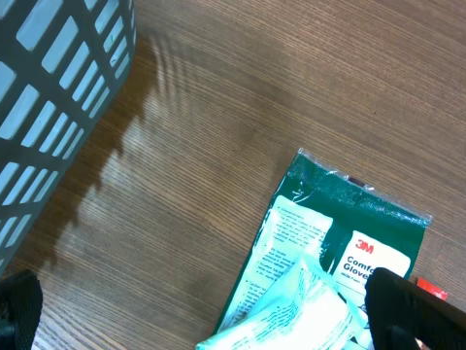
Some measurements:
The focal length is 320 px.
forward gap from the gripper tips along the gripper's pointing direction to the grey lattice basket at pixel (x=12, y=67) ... 0.06 m.
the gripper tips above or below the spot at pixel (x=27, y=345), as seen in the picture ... Above.
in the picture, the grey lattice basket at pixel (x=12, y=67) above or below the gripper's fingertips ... Above.
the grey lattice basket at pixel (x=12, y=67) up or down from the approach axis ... Up.
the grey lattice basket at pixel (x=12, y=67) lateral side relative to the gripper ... Left.
